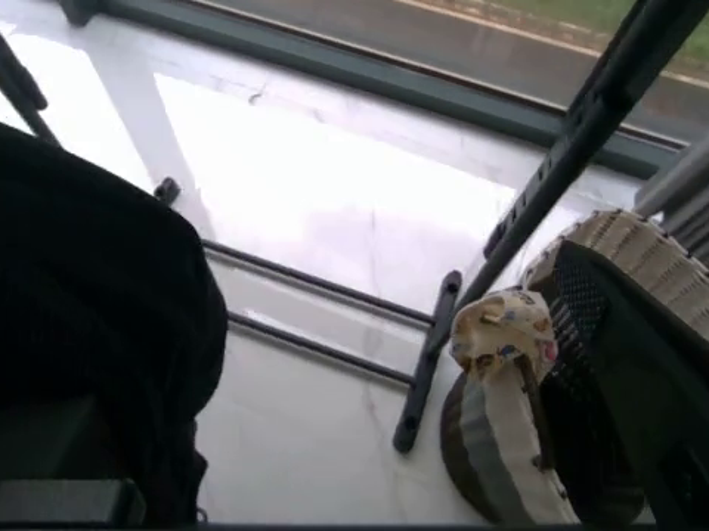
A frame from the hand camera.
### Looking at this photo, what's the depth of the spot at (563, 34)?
It's 114.1 cm away.

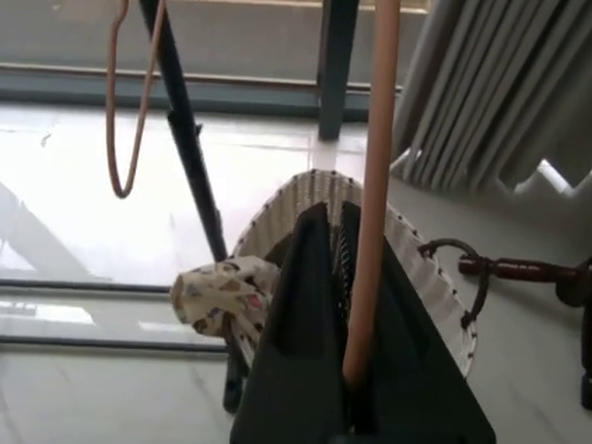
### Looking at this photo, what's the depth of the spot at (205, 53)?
It's 137.4 cm away.

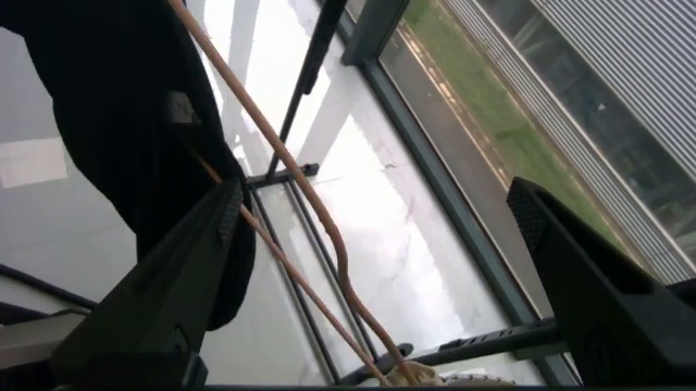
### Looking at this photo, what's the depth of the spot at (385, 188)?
It's 149.0 cm away.

